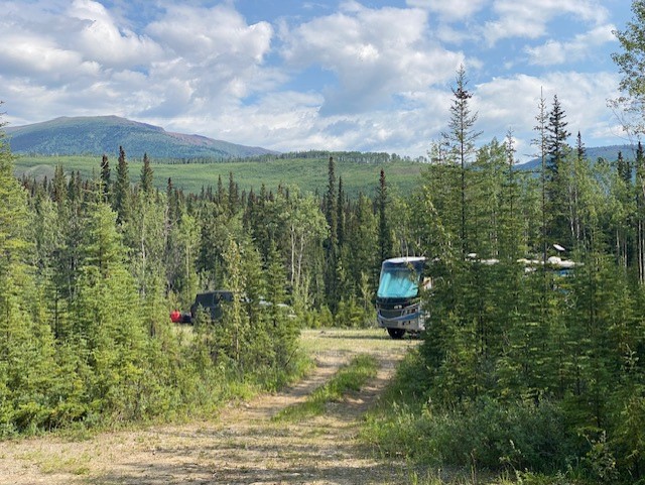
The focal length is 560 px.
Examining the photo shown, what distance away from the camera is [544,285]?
11.5 m

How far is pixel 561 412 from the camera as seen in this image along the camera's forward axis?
7.76 metres

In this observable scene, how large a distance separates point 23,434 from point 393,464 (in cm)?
737

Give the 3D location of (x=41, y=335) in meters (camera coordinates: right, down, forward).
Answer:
(-6.09, 2.01, 12.13)

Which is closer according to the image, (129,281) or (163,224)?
(129,281)

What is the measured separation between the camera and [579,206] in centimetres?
5084

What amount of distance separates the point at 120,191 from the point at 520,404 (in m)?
73.7

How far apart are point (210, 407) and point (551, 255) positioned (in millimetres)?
9106

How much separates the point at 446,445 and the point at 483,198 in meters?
6.79

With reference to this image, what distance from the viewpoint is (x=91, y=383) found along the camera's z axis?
1191cm

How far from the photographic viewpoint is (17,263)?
1691 cm

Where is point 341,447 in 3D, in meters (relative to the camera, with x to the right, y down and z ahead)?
(0.32, 3.54, 9.68)

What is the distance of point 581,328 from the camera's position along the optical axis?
813 centimetres

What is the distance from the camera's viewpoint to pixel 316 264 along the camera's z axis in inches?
2916

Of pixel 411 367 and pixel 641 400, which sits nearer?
pixel 641 400

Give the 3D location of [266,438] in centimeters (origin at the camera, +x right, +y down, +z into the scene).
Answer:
(-106, 371, 1061)

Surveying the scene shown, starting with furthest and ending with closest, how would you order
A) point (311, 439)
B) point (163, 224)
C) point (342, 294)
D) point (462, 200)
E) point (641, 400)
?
1. point (163, 224)
2. point (342, 294)
3. point (462, 200)
4. point (311, 439)
5. point (641, 400)

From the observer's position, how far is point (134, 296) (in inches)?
545

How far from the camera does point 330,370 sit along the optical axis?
18125mm

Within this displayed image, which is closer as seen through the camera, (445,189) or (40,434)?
(40,434)

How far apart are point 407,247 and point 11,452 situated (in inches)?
2207

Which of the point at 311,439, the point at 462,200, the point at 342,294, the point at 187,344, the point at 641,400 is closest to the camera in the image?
the point at 641,400

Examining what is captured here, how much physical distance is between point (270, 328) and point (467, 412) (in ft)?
28.3
